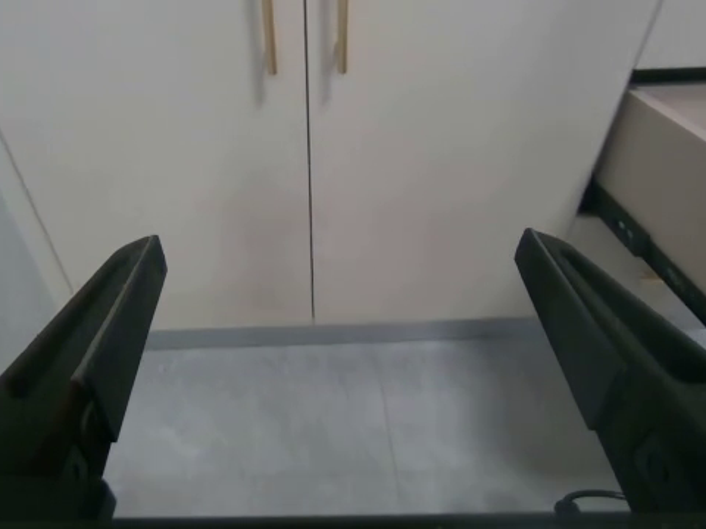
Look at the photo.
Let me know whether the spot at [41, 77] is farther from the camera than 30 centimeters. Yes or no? yes
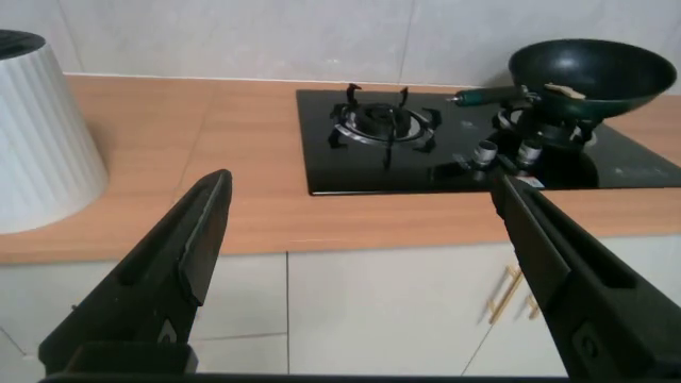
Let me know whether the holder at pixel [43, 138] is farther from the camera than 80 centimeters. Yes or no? no
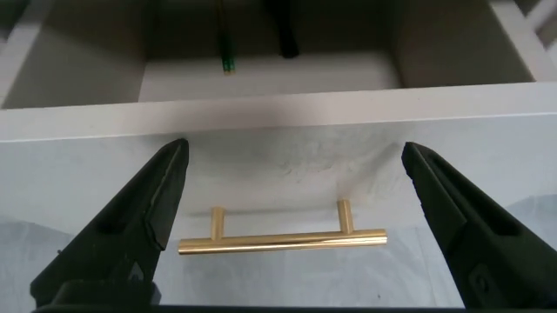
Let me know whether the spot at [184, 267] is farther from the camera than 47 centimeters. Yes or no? yes
